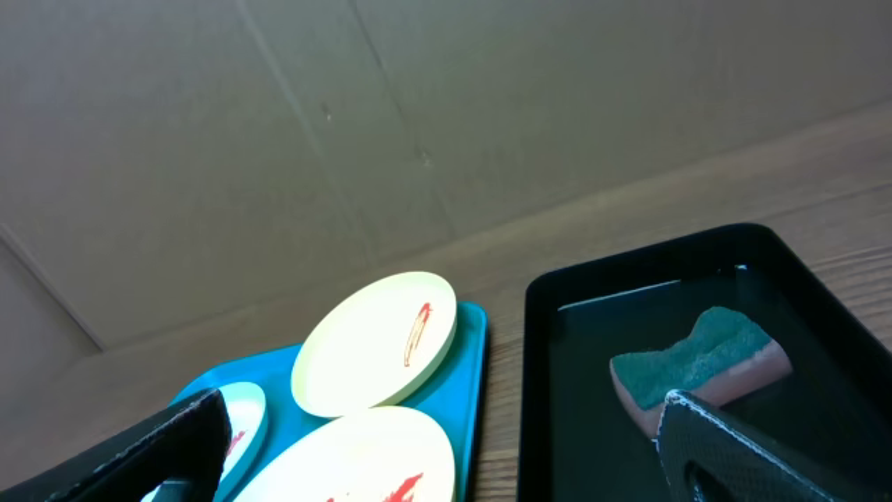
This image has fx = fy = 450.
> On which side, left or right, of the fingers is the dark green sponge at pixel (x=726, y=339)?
For the dark green sponge at pixel (x=726, y=339), it's right.
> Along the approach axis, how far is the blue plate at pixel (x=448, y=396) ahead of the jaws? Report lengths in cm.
Close to 21.9 cm.
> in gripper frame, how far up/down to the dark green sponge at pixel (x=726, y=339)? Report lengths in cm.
The up/down move of the end effector in its own frame that lines it up with the dark green sponge at pixel (x=726, y=339) is 9.3 cm down.
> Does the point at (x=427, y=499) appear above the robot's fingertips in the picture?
No.
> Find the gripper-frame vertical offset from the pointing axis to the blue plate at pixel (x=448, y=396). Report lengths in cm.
The up/down move of the end effector in its own frame that lines it up with the blue plate at pixel (x=448, y=396) is 19.7 cm down.
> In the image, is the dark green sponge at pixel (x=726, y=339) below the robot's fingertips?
No.
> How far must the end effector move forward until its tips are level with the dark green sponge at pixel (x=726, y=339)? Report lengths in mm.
That'd be 156 mm.
